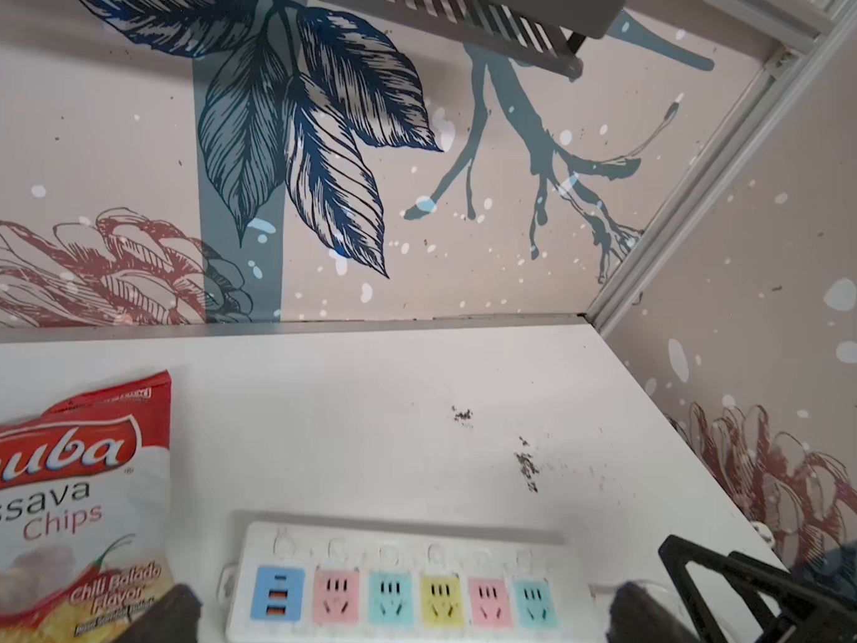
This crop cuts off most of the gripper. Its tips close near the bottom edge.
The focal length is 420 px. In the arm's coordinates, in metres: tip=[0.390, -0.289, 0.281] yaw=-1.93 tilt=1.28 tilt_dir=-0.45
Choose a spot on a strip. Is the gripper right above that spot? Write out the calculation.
Strip: at (402, 595)
Where the gripper would land: below the picture
Error right in the picture ≈ 0.076 m
Error up in the picture ≈ 0.086 m
Picture right, in the arm's axes = (cos(yaw), sin(yaw)) = (cos(-1.93), sin(-1.93)) = (-0.352, -0.936)
Picture up, in the arm's axes = (-sin(yaw), cos(yaw)) = (0.936, -0.352)
Move = error right · picture right + error up · picture up = 0.076 · (-0.352, -0.936) + 0.086 · (0.936, -0.352) = (0.054, -0.101) m
Target = tip + move = (0.390, -0.289) + (0.054, -0.101) = (0.444, -0.390) m
Distance to move = √(0.054² + (-0.101)²) = 0.115 m
Lined up (within 0.02 m)? 0.115 ≥ 0.02, so no
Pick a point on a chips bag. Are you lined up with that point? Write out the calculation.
Chips bag: at (19, 537)
Where the gripper would land: below the picture
Error right in the picture ≈ -0.181 m
Error up in the picture ≈ 0.088 m
Picture right, in the arm's axes = (cos(yaw), sin(yaw)) = (cos(-1.93), sin(-1.93)) = (-0.352, -0.936)
Picture up, in the arm's axes = (-sin(yaw), cos(yaw)) = (0.936, -0.352)
Move = error right · picture right + error up · picture up = -0.181 · (-0.352, -0.936) + 0.088 · (0.936, -0.352) = (0.146, 0.138) m
Target = tip + move = (0.390, -0.289) + (0.146, 0.138) = (0.536, -0.151) m
Distance to move = √(0.146² + 0.138²) = 0.201 m
Lined up (within 0.02 m)? 0.201 ≥ 0.02, so no
